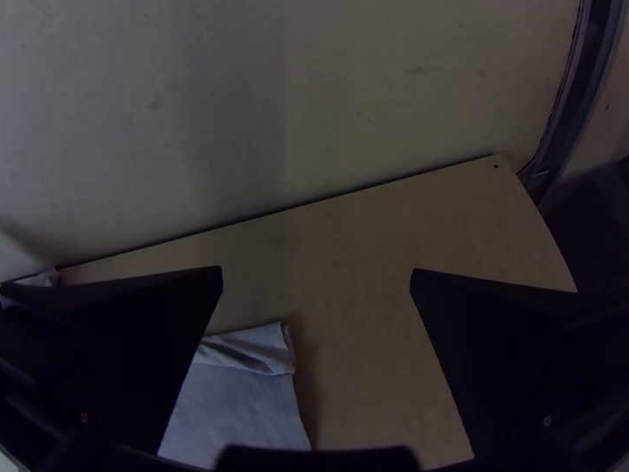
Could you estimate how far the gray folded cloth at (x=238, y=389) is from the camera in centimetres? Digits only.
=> 25.1
